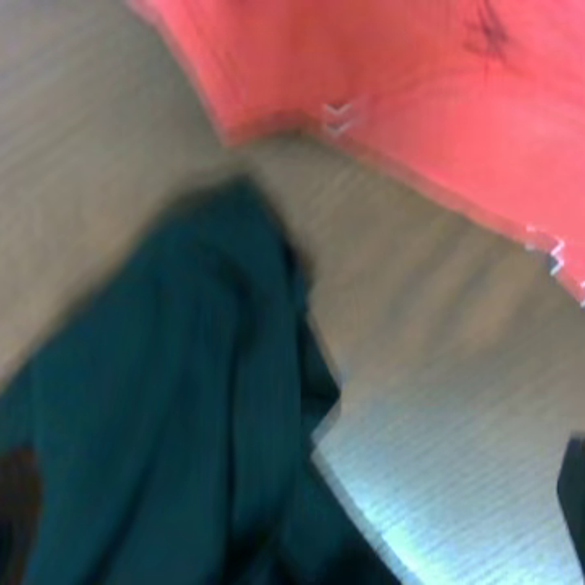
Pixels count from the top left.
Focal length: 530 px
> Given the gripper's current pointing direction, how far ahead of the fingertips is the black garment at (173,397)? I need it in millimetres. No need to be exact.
The black garment lies ahead of the gripper tips, along the gripper axis, by 140 mm.
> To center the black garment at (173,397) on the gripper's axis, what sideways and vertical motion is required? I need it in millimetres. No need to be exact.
The alignment correction needed for the black garment at (173,397) in the tool frame is 61 mm left and 83 mm down.
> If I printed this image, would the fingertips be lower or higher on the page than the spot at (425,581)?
The fingertips are higher in the image.
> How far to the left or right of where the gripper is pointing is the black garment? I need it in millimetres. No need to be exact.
The horizontal offset in the image from the tool tip to the black garment is 61 mm left.
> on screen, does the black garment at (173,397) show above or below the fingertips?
In the photo, the black garment at (173,397) is above the fingertips.
